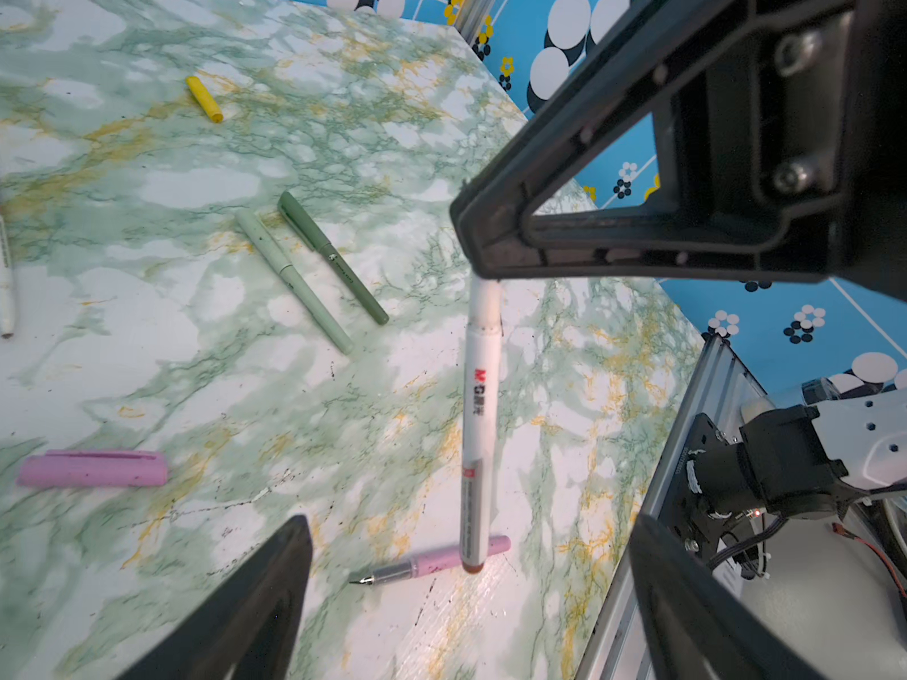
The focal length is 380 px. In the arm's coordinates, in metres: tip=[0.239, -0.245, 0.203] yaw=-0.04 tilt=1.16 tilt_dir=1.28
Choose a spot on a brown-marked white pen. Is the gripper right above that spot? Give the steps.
Brown-marked white pen: pixel (480, 412)
Going straight down, the gripper lands at: (307, 582)
Error right in the picture ≈ 0.002 m
Error up in the picture ≈ 0.028 m
Picture right, in the arm's axes = (cos(yaw), sin(yaw)) = (cos(-0.04), sin(-0.04)) = (0.999, -0.040)
Picture up, in the arm's axes = (-sin(yaw), cos(yaw)) = (0.040, 0.999)
Move = error right * picture right + error up * picture up = 0.002 * (0.999, -0.040) + 0.028 * (0.040, 0.999) = (0.003, 0.028) m
Target = tip + move = (0.239, -0.245) + (0.003, 0.028) = (0.242, -0.217) m
Length of the move = sqrt(0.003^2 + 0.028^2) = 0.028 m
Lined up (within 0.02 m)? 0.028 >= 0.02, so no
